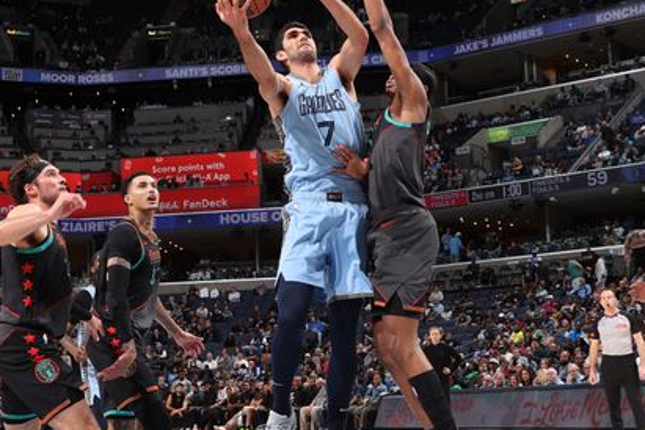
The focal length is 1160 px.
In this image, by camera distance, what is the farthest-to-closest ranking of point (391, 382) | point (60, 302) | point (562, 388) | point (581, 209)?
point (581, 209), point (391, 382), point (562, 388), point (60, 302)

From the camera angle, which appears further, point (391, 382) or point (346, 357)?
point (391, 382)

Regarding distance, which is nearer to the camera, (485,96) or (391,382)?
(391,382)

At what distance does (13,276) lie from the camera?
6125 mm

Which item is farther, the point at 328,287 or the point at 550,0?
the point at 550,0

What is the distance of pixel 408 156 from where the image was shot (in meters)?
6.36

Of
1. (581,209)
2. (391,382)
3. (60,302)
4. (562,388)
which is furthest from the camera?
(581,209)

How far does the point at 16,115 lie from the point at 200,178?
30.6 feet

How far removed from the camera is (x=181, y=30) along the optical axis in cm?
4845

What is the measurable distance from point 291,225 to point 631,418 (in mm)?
12590

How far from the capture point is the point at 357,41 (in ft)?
20.7

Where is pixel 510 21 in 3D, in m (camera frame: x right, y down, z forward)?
(7.27, -7.49, 44.60)

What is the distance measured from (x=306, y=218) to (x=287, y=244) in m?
0.18

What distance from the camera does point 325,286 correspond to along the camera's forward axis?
20.6 feet

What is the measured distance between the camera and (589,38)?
42.4 m

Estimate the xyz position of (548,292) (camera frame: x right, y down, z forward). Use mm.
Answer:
(6285, 2157, 32310)

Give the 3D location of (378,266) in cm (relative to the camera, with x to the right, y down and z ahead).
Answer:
(31, 28, 634)

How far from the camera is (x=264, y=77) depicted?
6.17m

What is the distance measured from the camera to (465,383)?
24736 millimetres

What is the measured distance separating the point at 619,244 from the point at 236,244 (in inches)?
692

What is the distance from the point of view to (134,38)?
1916 inches

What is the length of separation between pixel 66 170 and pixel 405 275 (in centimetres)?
3835

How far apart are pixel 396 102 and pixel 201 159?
36.9 m
